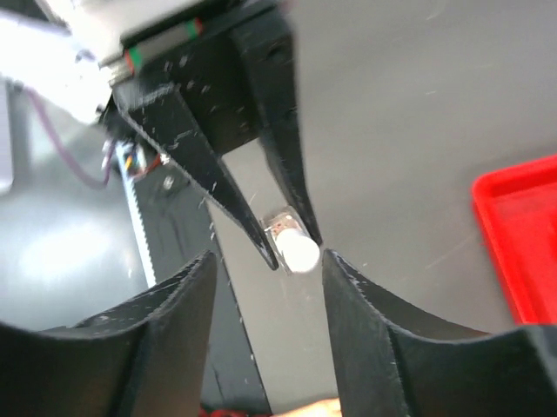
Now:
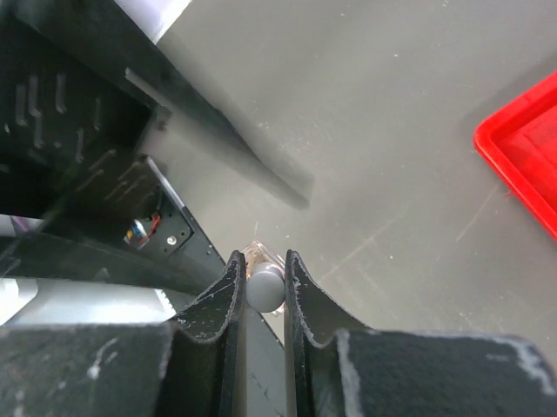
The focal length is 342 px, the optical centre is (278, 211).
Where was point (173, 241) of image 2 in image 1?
[169, 186]
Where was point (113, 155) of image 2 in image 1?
moved
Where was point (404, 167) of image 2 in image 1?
[404, 190]
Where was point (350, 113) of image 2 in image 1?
[374, 127]
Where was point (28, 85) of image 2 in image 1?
moved
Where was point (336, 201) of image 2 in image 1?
[334, 200]
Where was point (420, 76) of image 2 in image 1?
[445, 118]
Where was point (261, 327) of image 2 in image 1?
[227, 287]
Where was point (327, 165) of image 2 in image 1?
[338, 165]
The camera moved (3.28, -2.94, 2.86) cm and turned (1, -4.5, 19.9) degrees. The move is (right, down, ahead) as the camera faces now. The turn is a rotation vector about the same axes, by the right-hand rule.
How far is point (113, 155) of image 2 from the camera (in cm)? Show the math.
Same point in image 1: it moved, so can't triangulate
Depth by eye ≈ 14.6 cm
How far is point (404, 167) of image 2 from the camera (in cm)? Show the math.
Same point in image 1: (404, 190)
Lens distortion: small
With the camera's turn undone = (404, 190) rotated by (-1, 4.5, -19.9) degrees = (420, 148)
Shift in y = 148 − 167 = -19 px
Pixels from centre = 148 − 211 = -63 px
Depth = (focal length × move down − pixels from centre × move ahead) / shift = (342 × (-2.94) − (-63) × 2.86) / (-19) = (-1005.48 − (-180.18)) / (-19) = -825.3 / (-19) = 43.4 cm
